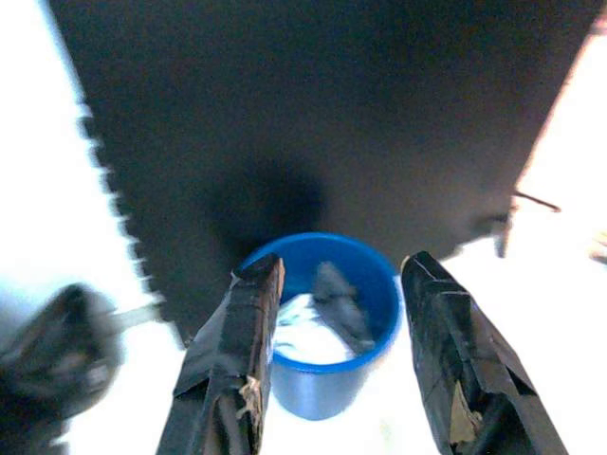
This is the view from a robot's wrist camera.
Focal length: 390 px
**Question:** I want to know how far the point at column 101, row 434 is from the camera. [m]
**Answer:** 0.731

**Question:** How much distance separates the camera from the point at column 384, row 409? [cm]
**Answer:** 74.0

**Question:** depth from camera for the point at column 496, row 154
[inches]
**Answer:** 34.4

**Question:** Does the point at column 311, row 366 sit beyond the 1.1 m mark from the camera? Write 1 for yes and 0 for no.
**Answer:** 0

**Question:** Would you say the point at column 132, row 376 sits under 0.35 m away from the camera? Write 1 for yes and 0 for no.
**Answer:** 0

